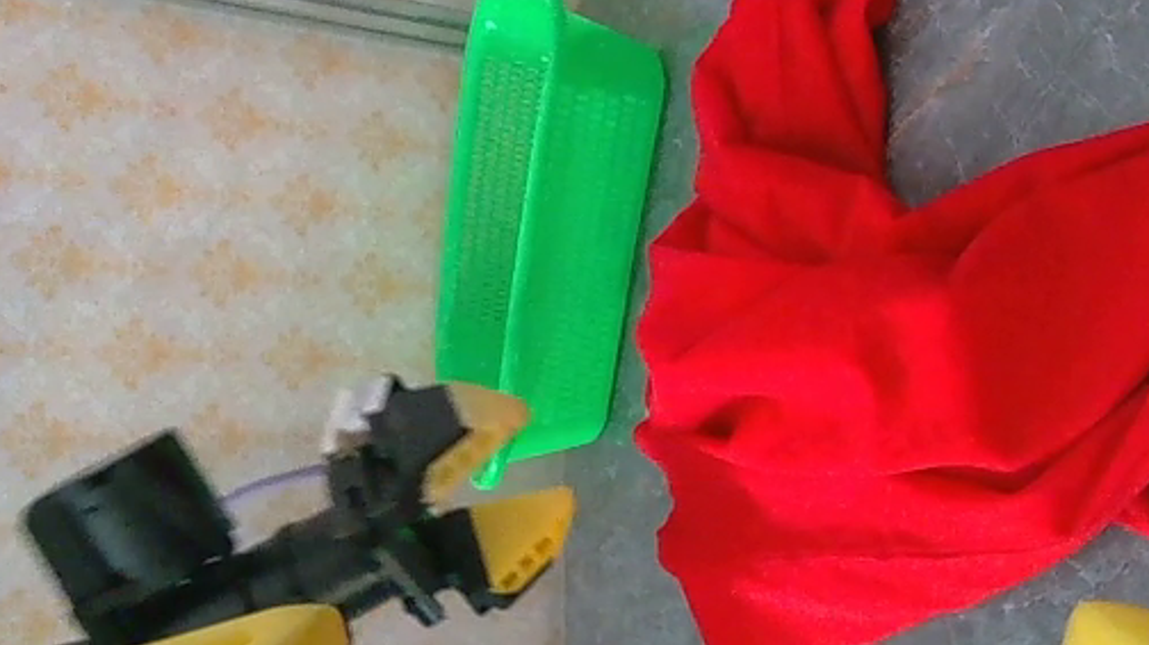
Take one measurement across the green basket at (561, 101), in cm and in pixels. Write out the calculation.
Physical span ≈ 31.2 cm
Opposite edges: (516, 458), (572, 15)
Apparent span = √((572 − 516)² + (458 − 15)²) = 447 px
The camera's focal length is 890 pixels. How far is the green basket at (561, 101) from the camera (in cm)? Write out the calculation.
Depth = focal length × physical span ÷ apparent span = 890 × 31.2 ÷ 447 = 62.1 cm
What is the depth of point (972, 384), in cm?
28.3
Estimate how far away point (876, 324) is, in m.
0.301
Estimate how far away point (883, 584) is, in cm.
36.7
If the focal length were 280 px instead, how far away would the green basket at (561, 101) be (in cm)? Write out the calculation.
Depth = focal length × physical span ÷ apparent span = 280 × 31.2 ÷ 447 = 19.5 cm
